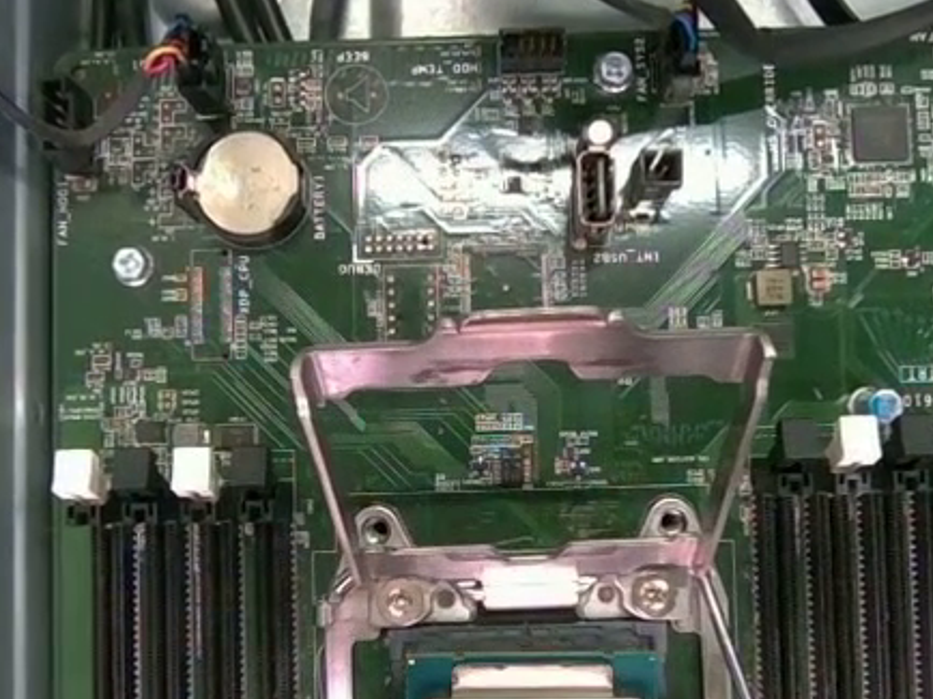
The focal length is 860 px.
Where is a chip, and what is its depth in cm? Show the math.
Pixel: (880, 130)
Opposite edges: (850, 134), (910, 134)
Apparent size = 910 − 850 = 60 px
Real size ≈ 1.2 cm
Distance = focal length × real size ÷ apparent size = 860 × 1.2 ÷ 60 = 17.2 cm
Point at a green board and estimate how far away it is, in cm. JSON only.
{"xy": [826, 179], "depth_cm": 16.6}
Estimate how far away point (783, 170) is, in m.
0.167
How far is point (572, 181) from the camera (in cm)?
16.4
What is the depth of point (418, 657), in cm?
15.3
